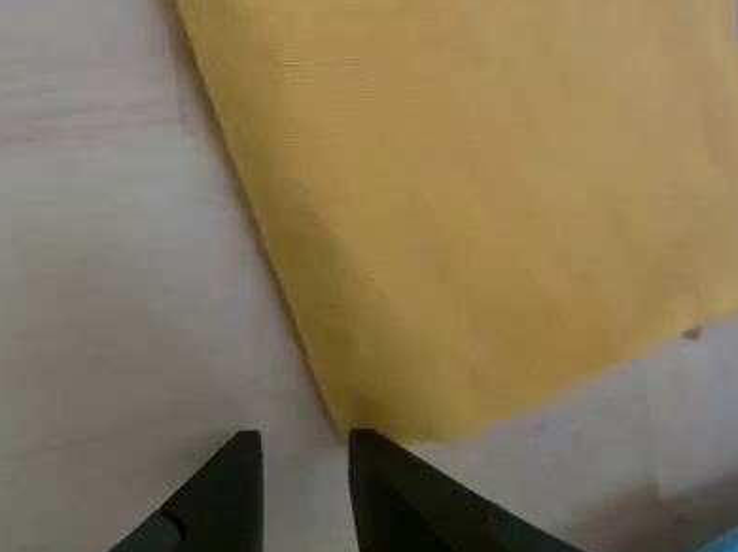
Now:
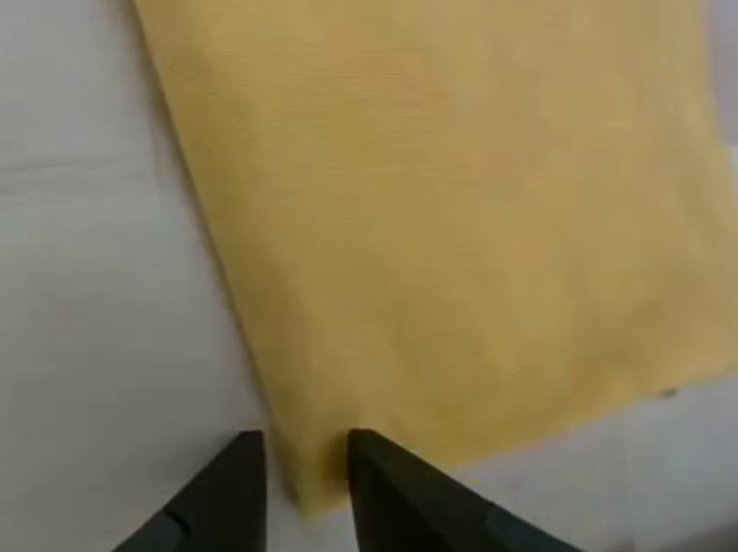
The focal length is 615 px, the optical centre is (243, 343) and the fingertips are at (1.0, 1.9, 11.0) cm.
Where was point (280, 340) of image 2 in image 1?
[317, 282]
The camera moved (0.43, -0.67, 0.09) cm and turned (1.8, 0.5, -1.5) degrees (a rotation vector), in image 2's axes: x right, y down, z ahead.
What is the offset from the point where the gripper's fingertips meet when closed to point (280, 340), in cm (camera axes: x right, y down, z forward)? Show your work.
In image 1: (317, 282)
Lens distortion: small
Corrected for the turn = (317, 282) rotated by (-1.8, -0.5, 1.5) degrees = (313, 303)
Shift in y = 303 - 340 = -37 px
Pixels from centre = 303 - 343 = -40 px
Depth = (focal length * move down - pixels from centre * move ahead) / shift = (615 * (-0.67) - (-40) * 0.09) / (-37) = (-412.05 - (-3.6)) / (-37) = -408.45 / (-37) = 11.0 cm
Right of the camera = (x - centre x) * depth / focal length = (280 - 243) * 11.0 / 615 = 0.7 cm
Down from the camera = (y - centre y) * depth / focal length = (340 - 343) * 11.0 / 615 = -0.1 cm
Offset = (right, down, depth) - fingertips = (0.7, -0.1, 11.0) - (1.0, 1.9, 11.0) = (-0.3, -2.0, 0.0) cm
Is that point where the fingertips would close? no
